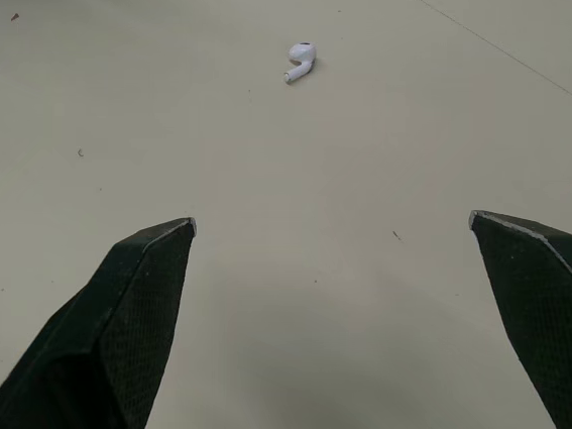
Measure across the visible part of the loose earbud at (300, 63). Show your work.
True span ≈ 2.3 cm
Opposite edges: (298, 79), (304, 43)
Apparent span = √((304 − 298)² + (79 − 43)²) = 36 px
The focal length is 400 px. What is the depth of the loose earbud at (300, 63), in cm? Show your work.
Distance = focal length × true span ÷ apparent span = 400 × 2.3 ÷ 36 = 25.6 cm
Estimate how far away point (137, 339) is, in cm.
6.7
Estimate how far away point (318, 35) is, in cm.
26.1
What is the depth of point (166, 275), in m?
0.08
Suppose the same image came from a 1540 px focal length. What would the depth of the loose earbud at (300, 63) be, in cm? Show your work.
Distance = focal length × true span ÷ apparent span = 1540 × 2.3 ÷ 36 = 98.4 cm
